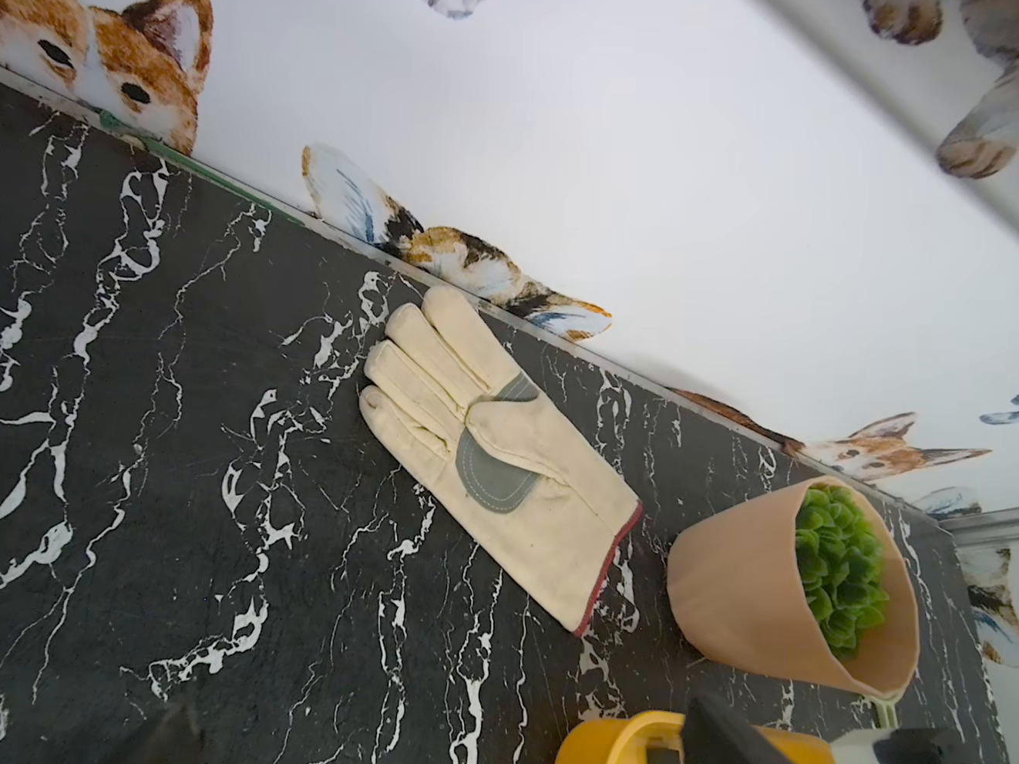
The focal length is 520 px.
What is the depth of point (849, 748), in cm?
24.6
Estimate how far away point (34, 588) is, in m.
0.255
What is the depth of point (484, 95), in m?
0.318
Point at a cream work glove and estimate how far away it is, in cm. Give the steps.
Pixel: (455, 411)
Edges: (386, 325), (603, 579)
Apparent size = sqrt((603 - 386)^2 + (579 - 325)^2) = 334 px
Actual size: about 24.5 cm
Distance = focal length * actual size / apparent size = 520 * 24.5 / 334 = 38.1 cm
